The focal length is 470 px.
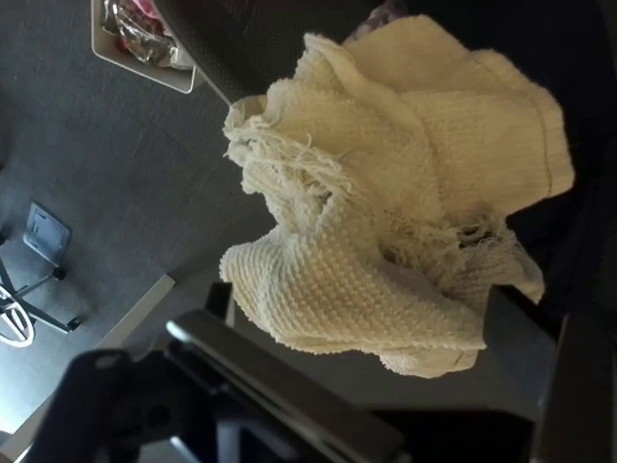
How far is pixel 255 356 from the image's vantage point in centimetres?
10.2

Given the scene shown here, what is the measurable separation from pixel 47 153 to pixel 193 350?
2.204 m

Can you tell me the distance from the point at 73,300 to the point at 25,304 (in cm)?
26.5

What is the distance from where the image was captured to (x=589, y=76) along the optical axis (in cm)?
34.3

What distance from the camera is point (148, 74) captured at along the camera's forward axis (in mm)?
1467

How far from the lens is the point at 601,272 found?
0.334 metres

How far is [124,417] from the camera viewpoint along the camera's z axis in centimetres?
9.6

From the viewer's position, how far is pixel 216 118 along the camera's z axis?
1.599 metres

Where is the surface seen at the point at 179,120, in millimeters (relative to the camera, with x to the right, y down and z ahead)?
(-462, -397, 1658)

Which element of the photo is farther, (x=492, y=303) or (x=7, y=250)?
(x=7, y=250)

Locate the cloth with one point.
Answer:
(373, 226)

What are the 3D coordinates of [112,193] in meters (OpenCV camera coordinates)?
(-0.841, -0.161, 1.963)

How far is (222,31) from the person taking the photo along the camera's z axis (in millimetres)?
304

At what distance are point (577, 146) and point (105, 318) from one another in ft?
8.262

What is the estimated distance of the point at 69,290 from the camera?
243.8 cm

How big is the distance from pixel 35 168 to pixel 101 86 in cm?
63.6

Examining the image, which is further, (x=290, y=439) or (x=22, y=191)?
(x=22, y=191)

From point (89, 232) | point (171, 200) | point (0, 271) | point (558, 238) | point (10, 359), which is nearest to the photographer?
point (558, 238)
